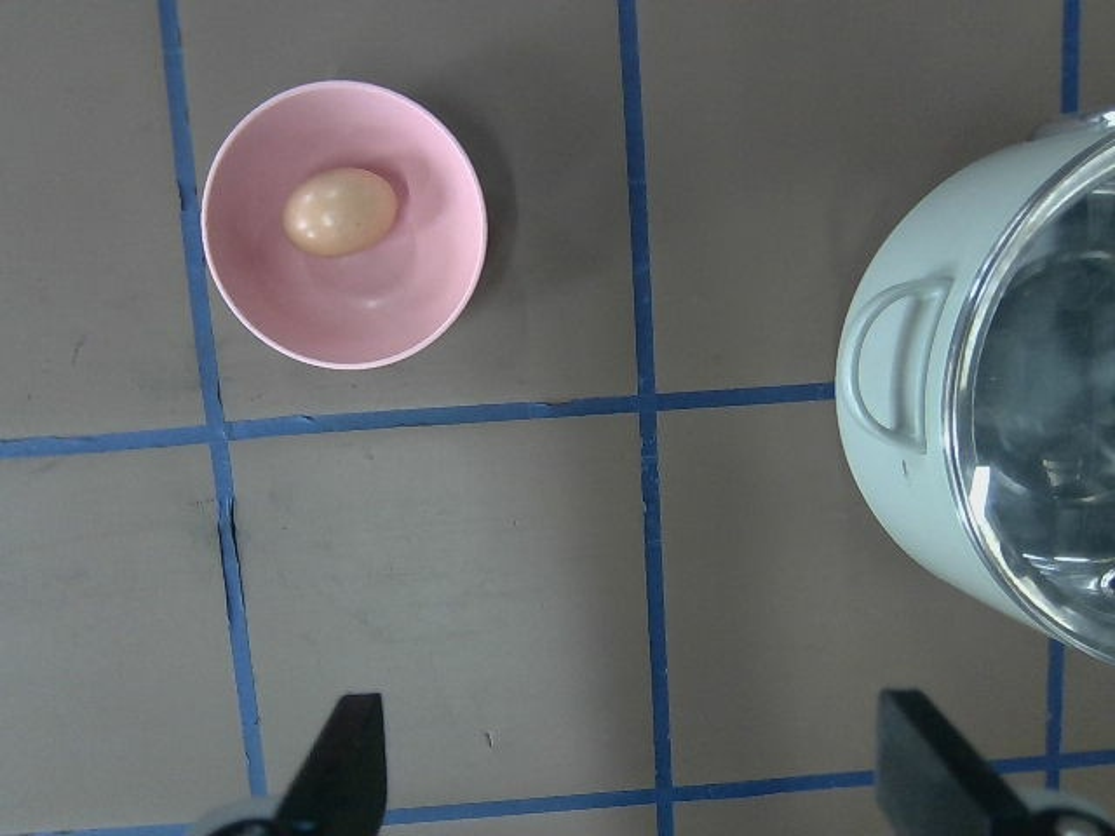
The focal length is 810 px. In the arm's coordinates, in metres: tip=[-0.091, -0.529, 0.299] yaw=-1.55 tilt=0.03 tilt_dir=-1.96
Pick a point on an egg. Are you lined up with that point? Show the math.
Egg: pixel (342, 209)
Spot straight below the gripper: (570, 460)
Gap right in the image ≈ -0.115 m
Gap up in the image ≈ 0.135 m
Image right, in the arm's axes = (cos(yaw), sin(yaw)) = (cos(-1.55), sin(-1.55)) = (0.021, -1.000)
Image up, in the arm's axes = (-sin(yaw), cos(yaw)) = (1.000, 0.021)
Move = gap right * image right + gap up * image up = -0.115 * (0.021, -1.000) + 0.135 * (1.000, 0.021) = (0.133, 0.118) m
Target = tip + move = (-0.091, -0.529) + (0.133, 0.118) = (0.042, -0.411) m
Length of the move = sqrt(0.133^2 + 0.118^2) = 0.178 m
Lined up (within 0.02 m)? 0.178 >= 0.02, so no
